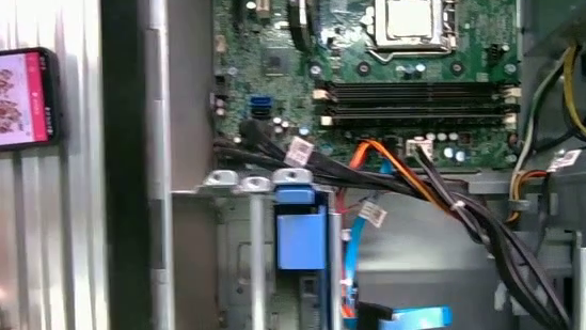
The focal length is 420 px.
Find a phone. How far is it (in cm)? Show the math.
Location: (29, 71)
Opposite edges: (30, 48), (30, 146)
Size in the image = 146 - 48 = 98 px
Actual size: about 7.9 cm
Distance from the camera = focal length * actual size / size in the image = 420 * 7.9 / 98 = 33.9 cm
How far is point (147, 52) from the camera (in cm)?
18.6
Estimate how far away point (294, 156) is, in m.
0.273
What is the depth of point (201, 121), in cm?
30.7
